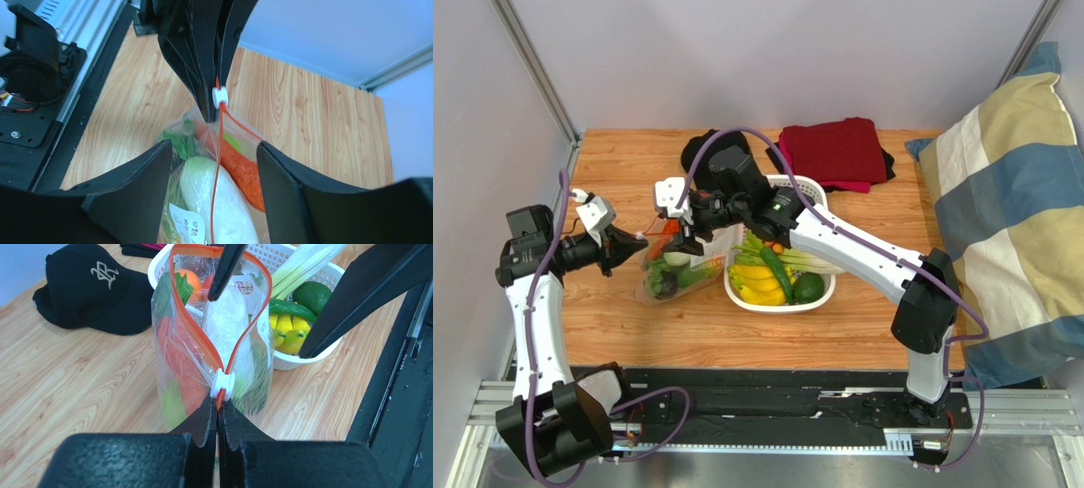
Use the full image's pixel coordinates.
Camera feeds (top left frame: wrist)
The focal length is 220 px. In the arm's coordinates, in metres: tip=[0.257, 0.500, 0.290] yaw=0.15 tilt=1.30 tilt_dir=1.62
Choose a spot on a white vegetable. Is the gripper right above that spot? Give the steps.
White vegetable: pixel (211, 203)
Going straight down, the gripper lands at: (165, 187)
Gap right in the picture ≈ 0.025 m
Gap up in the picture ≈ -0.032 m
Picture right, in the arm's axes = (cos(yaw), sin(yaw)) = (cos(0.15), sin(0.15)) = (0.989, 0.149)
Picture up, in the arm's axes = (-sin(yaw), cos(yaw)) = (-0.149, 0.989)
Move = gap right · picture right + gap up · picture up = 0.025 · (0.989, 0.149) + (-0.032) · (-0.149, 0.989) = (0.029, -0.028) m
New position = tip + move = (0.257, 0.500) + (0.029, -0.028) = (0.286, 0.472) m
Length of the move = √(0.029² + (-0.028)²) = 0.040 m
Lined up (within 0.02 m)? 0.040 ≥ 0.02, so no
